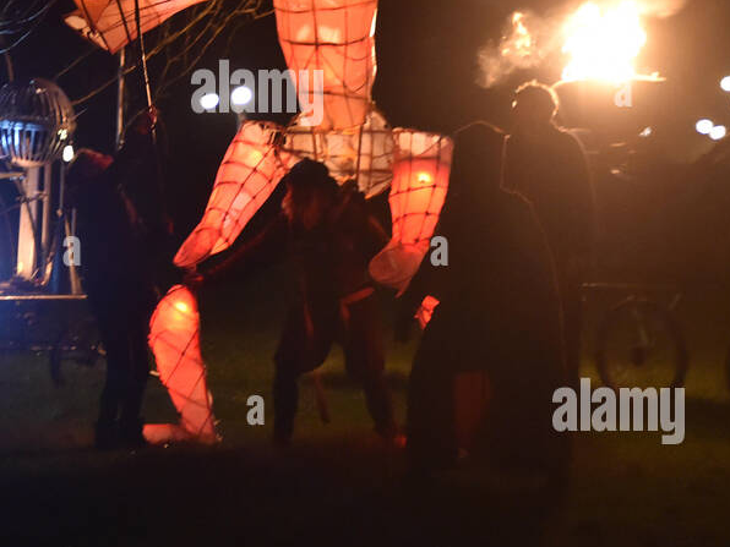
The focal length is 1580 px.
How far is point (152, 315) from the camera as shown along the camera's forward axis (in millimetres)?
10107

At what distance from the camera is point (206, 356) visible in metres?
16.8

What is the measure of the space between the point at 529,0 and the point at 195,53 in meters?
6.92

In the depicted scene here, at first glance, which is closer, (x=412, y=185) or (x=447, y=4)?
(x=412, y=185)

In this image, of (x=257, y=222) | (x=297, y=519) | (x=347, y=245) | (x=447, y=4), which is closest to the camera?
(x=297, y=519)

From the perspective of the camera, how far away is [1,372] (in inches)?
568

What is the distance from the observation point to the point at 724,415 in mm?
12262

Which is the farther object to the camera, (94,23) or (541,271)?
(94,23)

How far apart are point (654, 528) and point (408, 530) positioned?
1251 millimetres

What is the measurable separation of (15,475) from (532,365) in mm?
3087

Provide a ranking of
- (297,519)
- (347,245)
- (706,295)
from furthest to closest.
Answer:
(706,295) > (347,245) > (297,519)

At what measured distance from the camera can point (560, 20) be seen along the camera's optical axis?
14.7 metres

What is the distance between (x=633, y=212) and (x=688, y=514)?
9369 millimetres

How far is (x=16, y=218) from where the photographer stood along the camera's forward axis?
61.5 feet

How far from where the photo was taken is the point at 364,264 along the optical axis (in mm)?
10120

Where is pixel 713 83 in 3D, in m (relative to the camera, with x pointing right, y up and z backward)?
(7.13, 3.90, -32.67)

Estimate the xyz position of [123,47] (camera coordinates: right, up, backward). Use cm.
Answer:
(-163, 153, -1052)

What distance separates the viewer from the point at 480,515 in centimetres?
843

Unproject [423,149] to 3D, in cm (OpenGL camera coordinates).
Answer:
(37, 79, -1009)

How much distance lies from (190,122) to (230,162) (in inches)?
806

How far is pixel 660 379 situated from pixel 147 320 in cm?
587

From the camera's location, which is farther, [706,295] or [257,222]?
[706,295]

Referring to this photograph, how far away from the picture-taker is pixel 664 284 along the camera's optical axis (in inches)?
555
